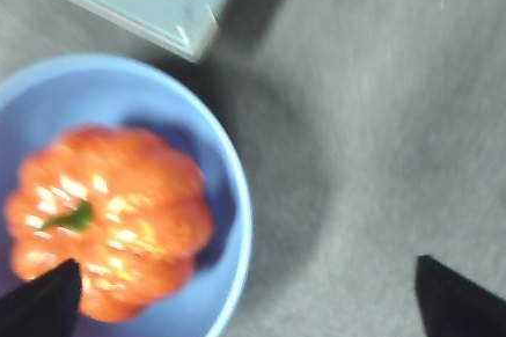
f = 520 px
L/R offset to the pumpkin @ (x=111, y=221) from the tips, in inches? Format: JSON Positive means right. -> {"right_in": -2.1}
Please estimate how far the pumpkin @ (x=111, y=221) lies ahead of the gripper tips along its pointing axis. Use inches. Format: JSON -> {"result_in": 2.8}
